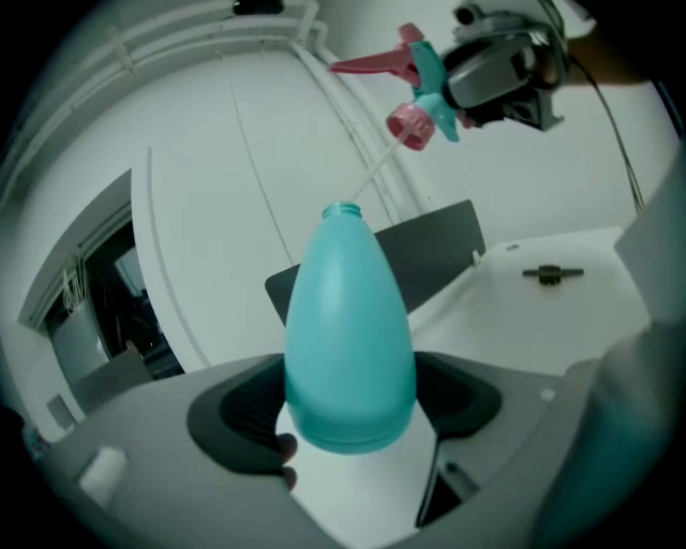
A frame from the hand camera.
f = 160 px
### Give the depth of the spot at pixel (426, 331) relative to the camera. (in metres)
About 0.345 meters

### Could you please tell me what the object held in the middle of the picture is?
It is the body of a teal spray bottle.

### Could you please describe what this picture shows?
A gripper holds a teal spray bottle upright while its pink and teal spray head is held above the open neck by another gripper, in a white room.

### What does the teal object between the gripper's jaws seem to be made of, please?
Smooth plastic.

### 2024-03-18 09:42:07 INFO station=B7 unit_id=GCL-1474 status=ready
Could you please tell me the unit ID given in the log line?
GCL-1474

